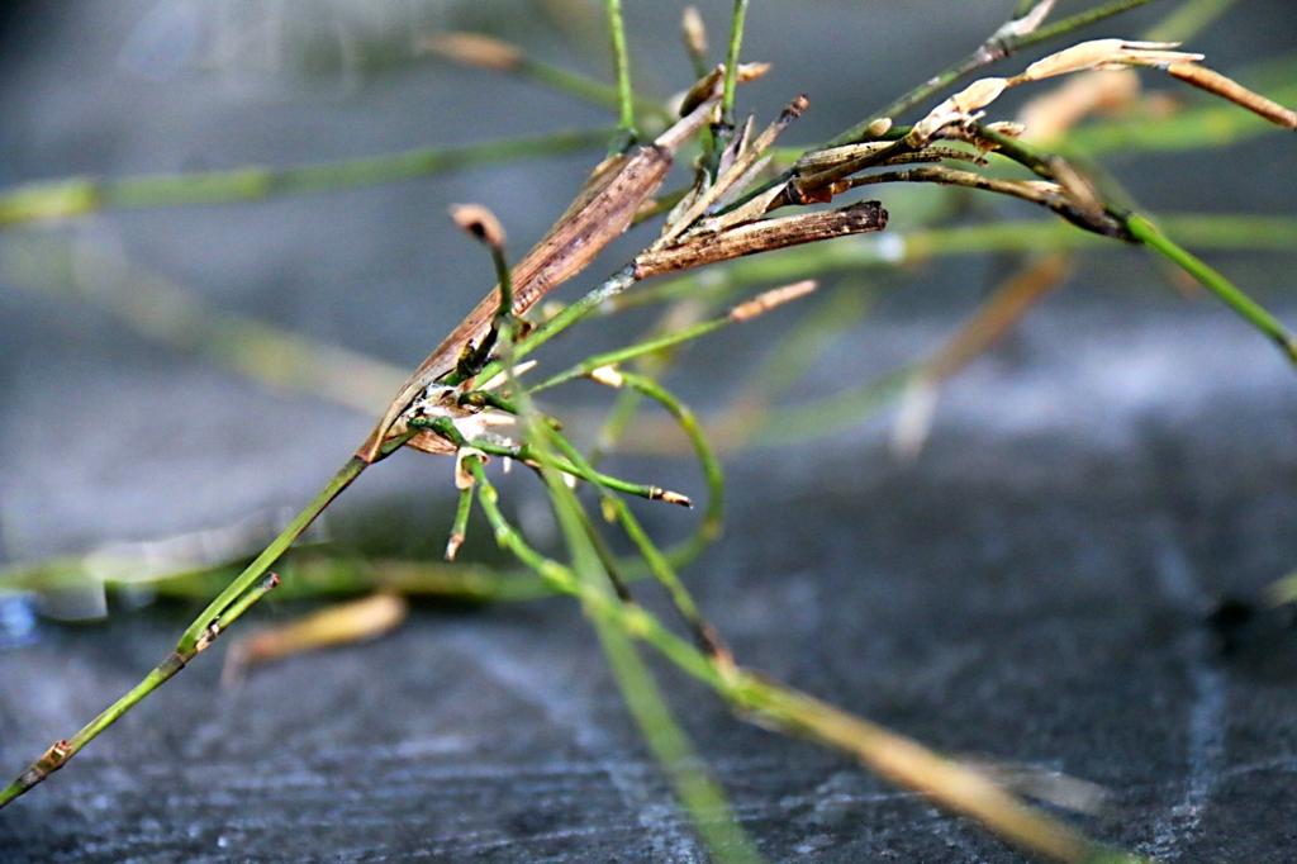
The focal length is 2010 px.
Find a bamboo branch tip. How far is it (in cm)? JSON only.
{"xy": [473, 50], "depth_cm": 18.7}
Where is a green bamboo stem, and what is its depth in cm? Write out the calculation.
Position in the image: (649, 552)
Edges: (555, 433), (718, 649)
Apparent span = sqrt((718 - 555)^2 + (649 - 433)^2) = 271 px
Real span: about 2.0 cm
Distance = focal length * real span / apparent span = 2010 * 2.0 / 271 = 14.8 cm
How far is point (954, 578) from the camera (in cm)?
19.5
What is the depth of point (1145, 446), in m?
0.22
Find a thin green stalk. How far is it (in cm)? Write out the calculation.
Position in the image: (625, 667)
Edges: (473, 456), (749, 858)
Apparent span = sqrt((749 - 473)^2 + (858 - 456)^2) = 488 px
Real span: about 3.8 cm
Distance = focal length * real span / apparent span = 2010 * 3.8 / 488 = 15.7 cm
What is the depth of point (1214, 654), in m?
0.17
